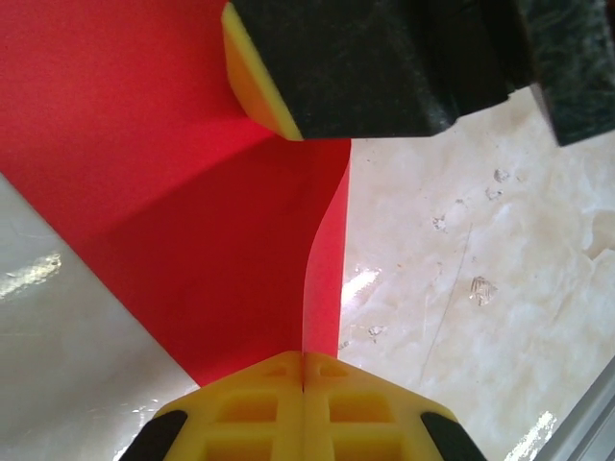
Query: Guess how far point x=324, y=156 is from the lens.
Result: approx. 0.136 m
Query: How far off is point x=180, y=85 from point x=324, y=156?
Result: approx. 0.053 m
Query: What's the depth of point x=126, y=250 in this frame?
Result: approx. 0.111 m
Query: 0.07 m: is point x=180, y=85 farther than that from the camera?
Result: yes
Query: does point x=509, y=206 sit closer to the lens than point x=89, y=245 does
Result: no
Query: depth of point x=99, y=151
Result: approx. 0.105 m
